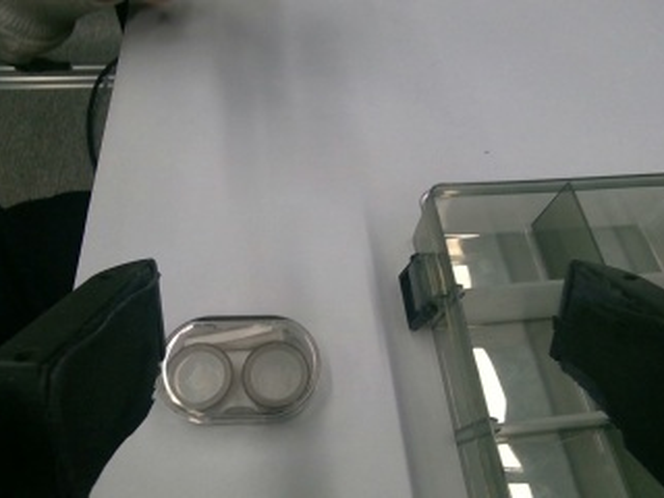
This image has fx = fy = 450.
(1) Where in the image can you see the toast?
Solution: This photo doesn't show any toast.
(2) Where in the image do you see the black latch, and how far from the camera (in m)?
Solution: x=422, y=289, 0.19 meters
